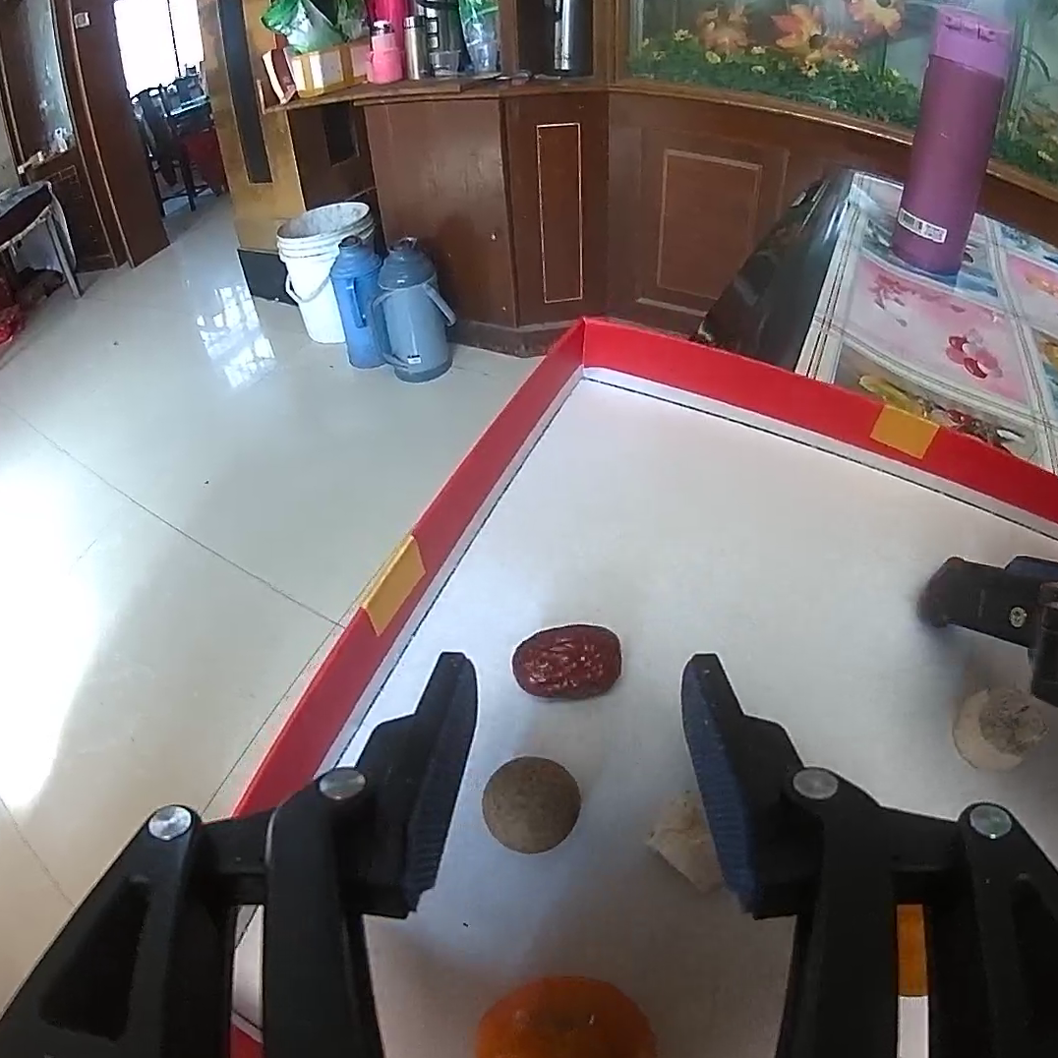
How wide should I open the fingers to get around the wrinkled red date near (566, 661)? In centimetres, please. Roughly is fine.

2 cm

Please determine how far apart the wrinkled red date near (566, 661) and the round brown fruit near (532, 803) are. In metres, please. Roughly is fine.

0.04 m

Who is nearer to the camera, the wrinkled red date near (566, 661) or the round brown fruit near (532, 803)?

the round brown fruit

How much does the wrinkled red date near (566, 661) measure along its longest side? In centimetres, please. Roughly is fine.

3 cm

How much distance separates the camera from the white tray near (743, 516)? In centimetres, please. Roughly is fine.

20 cm

